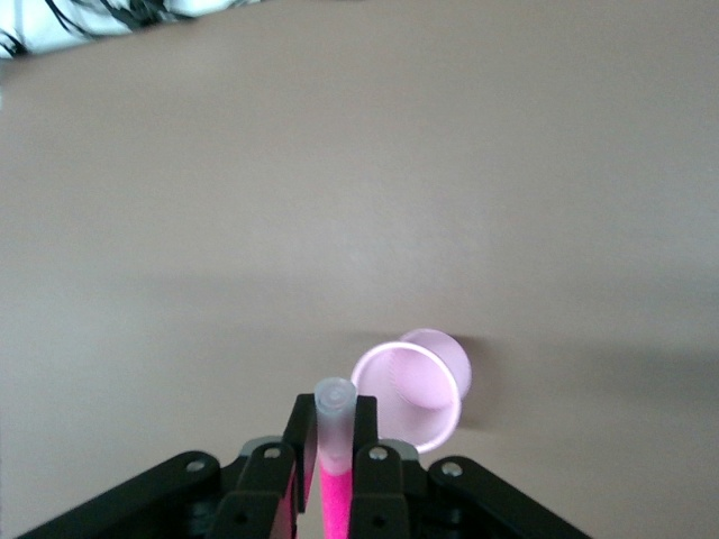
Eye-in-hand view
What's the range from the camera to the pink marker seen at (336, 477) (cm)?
Around 15.8 cm.
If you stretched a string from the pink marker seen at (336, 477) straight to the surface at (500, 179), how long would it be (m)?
Around 0.332 m.
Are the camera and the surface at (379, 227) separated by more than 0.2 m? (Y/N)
Y.
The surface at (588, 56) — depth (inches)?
Around 15.0 in.
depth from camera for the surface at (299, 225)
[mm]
Around 489 mm.
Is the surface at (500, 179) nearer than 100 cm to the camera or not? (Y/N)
Y.
